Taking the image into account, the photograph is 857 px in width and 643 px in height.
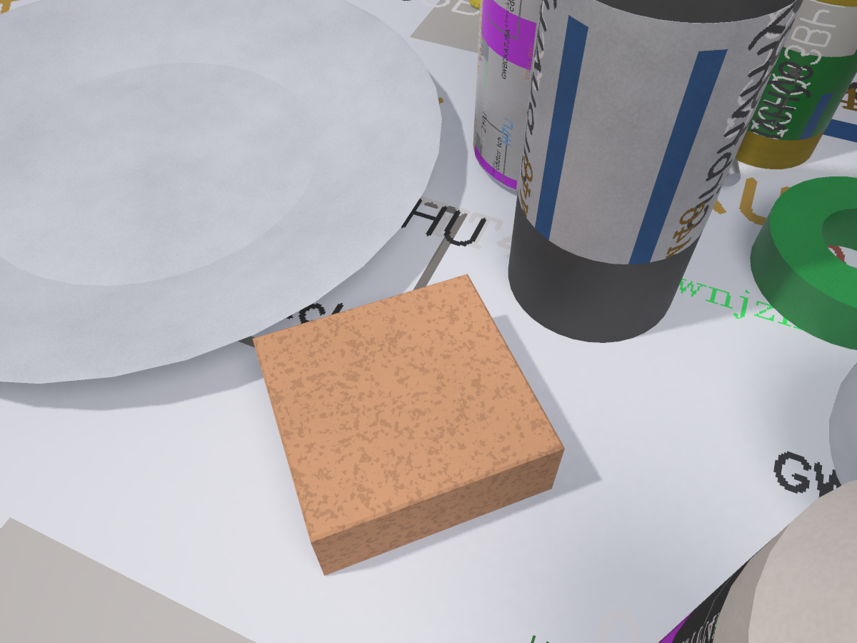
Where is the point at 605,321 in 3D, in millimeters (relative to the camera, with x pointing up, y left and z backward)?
(0, -58, -227)

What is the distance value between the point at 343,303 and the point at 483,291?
5.1 cm

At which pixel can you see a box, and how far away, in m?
(404,420), 0.187 m

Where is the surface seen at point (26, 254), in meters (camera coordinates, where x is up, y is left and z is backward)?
(0.025, 0.150, -0.258)

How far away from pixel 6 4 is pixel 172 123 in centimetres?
16.0

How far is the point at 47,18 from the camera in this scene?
1.091 ft

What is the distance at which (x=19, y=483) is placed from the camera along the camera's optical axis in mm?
207

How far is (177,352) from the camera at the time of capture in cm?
21.0

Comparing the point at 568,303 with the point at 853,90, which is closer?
the point at 568,303

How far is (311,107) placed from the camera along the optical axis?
309mm

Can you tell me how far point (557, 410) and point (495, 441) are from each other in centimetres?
4.4

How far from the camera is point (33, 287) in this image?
24.5 cm

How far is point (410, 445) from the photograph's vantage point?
183 mm

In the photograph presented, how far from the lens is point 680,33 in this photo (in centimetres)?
14.6

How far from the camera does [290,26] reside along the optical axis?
0.334m

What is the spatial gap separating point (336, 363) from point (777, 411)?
0.140 m

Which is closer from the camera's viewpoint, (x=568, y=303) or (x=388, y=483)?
(x=388, y=483)

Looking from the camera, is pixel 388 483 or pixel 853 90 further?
pixel 853 90
